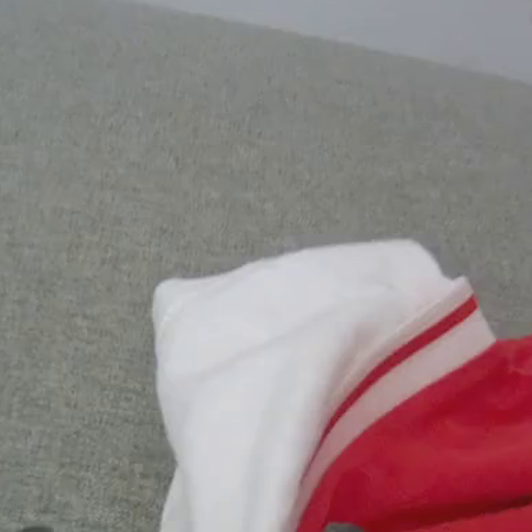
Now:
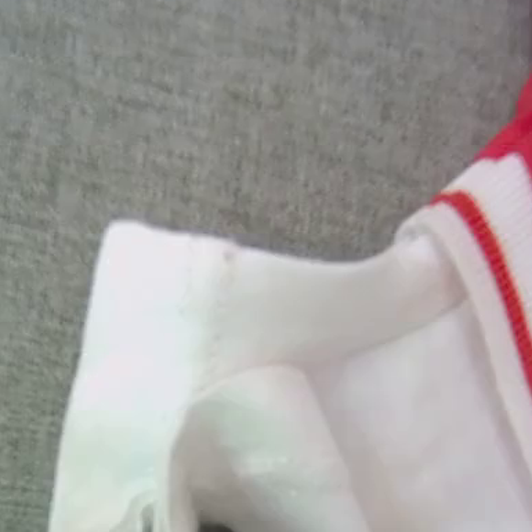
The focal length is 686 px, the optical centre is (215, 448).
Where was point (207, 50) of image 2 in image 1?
out of view
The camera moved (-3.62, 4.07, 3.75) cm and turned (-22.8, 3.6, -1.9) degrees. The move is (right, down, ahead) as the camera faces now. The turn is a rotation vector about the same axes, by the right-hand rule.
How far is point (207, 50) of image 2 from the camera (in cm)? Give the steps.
In image 1: out of view, so can't triangulate
Depth by eye ~ 9.9 cm
